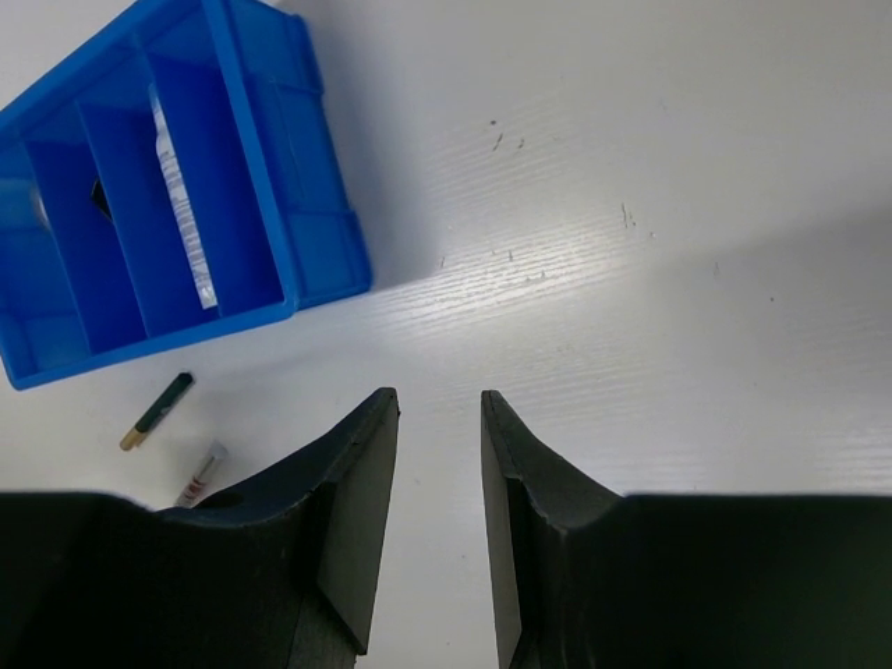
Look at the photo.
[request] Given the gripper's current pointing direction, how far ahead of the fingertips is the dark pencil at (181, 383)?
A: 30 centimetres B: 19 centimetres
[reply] B: 19 centimetres
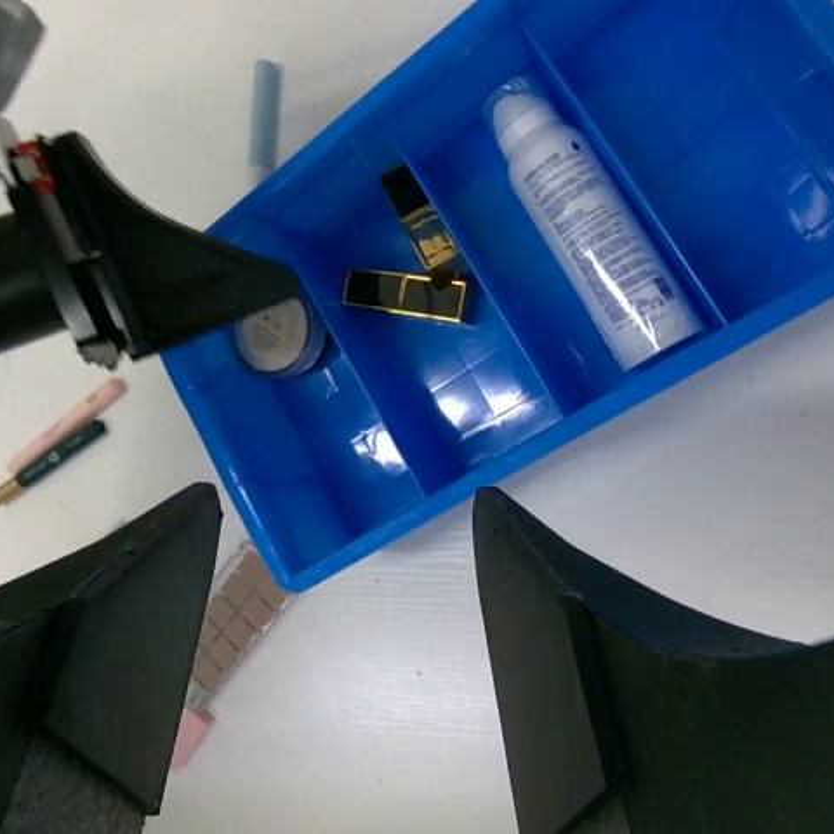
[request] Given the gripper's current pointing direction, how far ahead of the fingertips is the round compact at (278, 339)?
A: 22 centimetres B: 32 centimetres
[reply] A: 22 centimetres
